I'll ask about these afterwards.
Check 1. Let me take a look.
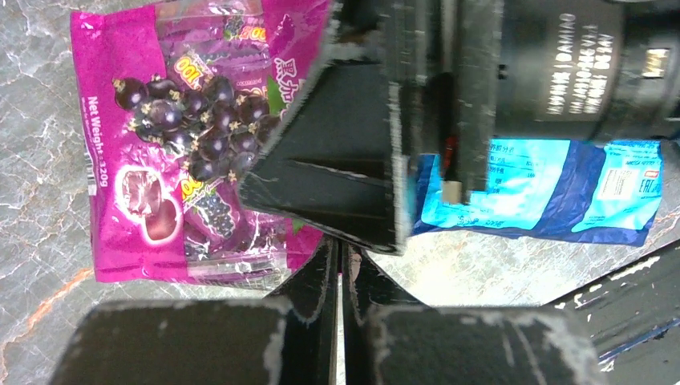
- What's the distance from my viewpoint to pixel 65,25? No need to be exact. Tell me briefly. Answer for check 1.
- Close to 209 mm.
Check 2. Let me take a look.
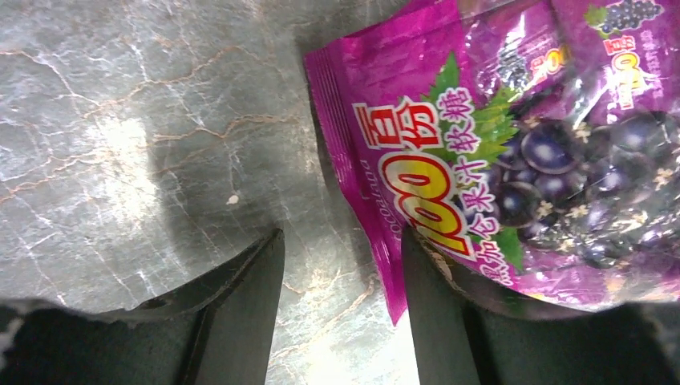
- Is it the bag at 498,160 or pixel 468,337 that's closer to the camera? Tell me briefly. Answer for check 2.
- Pretty sure it's pixel 468,337.
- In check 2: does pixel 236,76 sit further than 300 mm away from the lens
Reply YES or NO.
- NO
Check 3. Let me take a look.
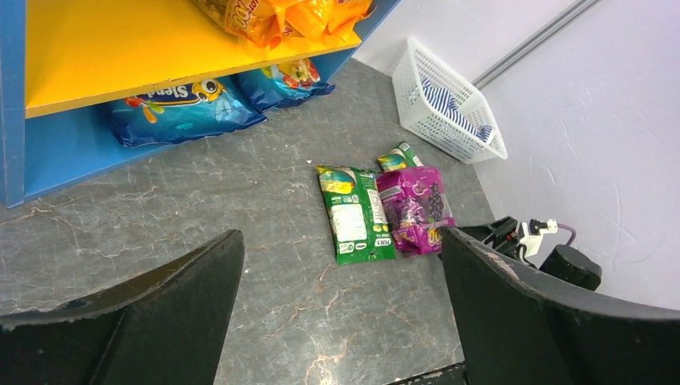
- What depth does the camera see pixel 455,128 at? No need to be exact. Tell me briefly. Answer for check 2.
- Roughly 112 mm.
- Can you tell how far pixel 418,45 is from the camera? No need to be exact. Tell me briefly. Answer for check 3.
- Looks like 886 mm.
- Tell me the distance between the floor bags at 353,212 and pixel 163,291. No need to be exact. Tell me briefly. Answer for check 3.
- About 475 mm apart.
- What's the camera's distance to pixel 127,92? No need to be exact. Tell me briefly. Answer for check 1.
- Its depth is about 166 mm.
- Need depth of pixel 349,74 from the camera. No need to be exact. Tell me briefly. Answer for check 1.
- Roughly 106 mm.
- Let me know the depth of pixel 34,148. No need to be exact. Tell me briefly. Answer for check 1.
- 213 mm, roughly.
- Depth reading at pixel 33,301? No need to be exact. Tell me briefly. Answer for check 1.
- That's 221 mm.
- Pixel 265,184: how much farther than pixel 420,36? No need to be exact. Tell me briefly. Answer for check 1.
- 56 mm, approximately.
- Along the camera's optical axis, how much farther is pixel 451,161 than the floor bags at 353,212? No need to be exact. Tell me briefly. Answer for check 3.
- Looks like 376 mm.
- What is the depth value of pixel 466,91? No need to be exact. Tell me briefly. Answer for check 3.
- Around 1019 mm.
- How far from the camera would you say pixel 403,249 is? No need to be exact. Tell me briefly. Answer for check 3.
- 611 mm.
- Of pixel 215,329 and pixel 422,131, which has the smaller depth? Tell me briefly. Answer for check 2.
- Pretty sure it's pixel 215,329.
